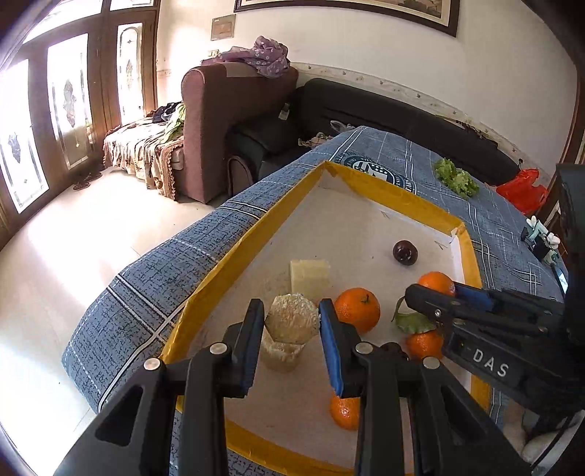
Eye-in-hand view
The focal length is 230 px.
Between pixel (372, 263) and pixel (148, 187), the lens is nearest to pixel (372, 263).
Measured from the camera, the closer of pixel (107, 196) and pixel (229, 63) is pixel (229, 63).
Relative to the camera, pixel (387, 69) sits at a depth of 115 centimeters.
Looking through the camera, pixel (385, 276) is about 21 centimeters away.
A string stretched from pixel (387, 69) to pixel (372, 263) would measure 172 centimeters.
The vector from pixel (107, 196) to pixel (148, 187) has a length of 46 centimeters.
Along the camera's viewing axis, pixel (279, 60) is 100 centimeters out.
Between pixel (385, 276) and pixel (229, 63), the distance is 132 centimeters.
